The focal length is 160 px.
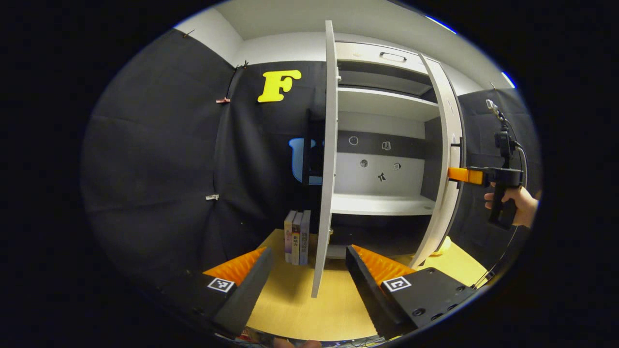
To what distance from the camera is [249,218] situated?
3.233ft

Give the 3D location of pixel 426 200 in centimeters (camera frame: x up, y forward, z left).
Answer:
(-12.7, 55.4, -54.1)

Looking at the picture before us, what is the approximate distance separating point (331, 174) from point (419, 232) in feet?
2.321

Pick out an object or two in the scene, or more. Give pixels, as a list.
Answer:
- wooden table (300,309)

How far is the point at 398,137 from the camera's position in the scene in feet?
2.170

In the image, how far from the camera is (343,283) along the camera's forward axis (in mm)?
450

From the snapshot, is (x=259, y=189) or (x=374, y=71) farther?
(x=259, y=189)

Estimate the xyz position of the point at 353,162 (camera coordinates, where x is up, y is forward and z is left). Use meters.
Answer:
(0.076, 0.718, -0.216)

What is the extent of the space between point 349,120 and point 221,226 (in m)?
1.092

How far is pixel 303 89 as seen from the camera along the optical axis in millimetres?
887

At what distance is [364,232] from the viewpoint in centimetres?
66.3

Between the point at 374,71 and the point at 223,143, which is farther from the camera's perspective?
the point at 223,143

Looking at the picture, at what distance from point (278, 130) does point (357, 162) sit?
0.538 metres

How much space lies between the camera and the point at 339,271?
531 millimetres

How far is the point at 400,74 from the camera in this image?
42.2 cm

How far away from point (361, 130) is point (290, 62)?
83.3 cm

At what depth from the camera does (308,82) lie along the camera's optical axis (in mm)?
879
